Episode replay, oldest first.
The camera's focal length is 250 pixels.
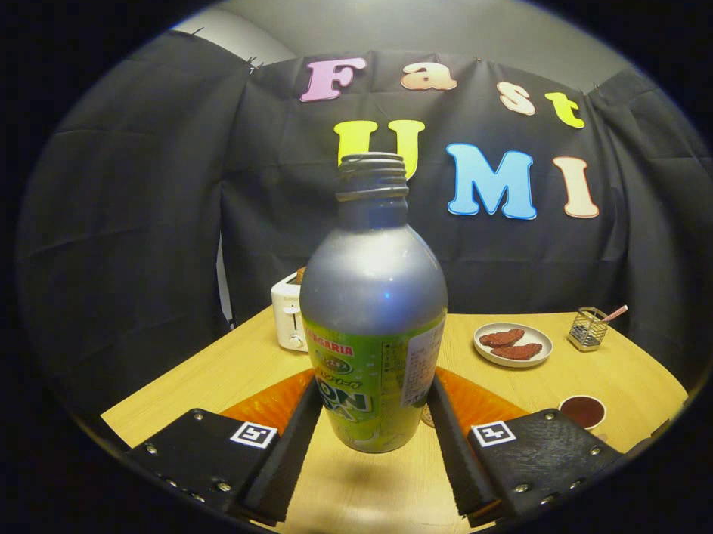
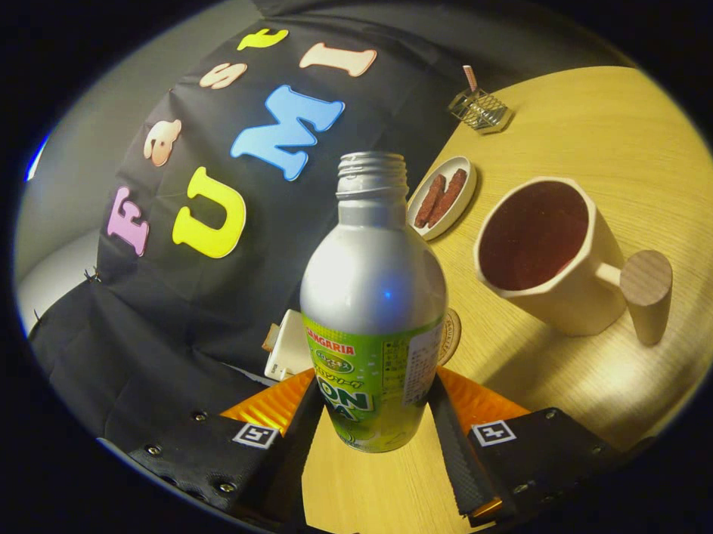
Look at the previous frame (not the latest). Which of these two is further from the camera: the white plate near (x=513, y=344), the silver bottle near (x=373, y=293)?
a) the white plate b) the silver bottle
a) the white plate
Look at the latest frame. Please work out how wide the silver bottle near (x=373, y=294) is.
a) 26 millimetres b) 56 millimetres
b) 56 millimetres
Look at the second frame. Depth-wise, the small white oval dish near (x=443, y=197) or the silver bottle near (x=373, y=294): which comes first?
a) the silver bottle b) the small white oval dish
a) the silver bottle
